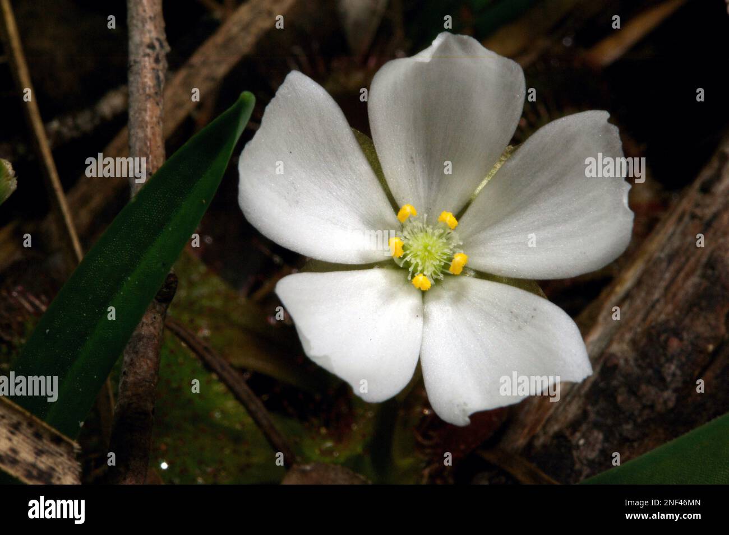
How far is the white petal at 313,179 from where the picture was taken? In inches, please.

3.5

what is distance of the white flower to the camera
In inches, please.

3.7

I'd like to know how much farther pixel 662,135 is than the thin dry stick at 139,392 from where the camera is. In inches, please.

1.5

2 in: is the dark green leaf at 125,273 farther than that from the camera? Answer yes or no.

Yes.

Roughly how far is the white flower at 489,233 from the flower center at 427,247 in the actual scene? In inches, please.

0.2

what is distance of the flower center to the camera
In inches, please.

3.7

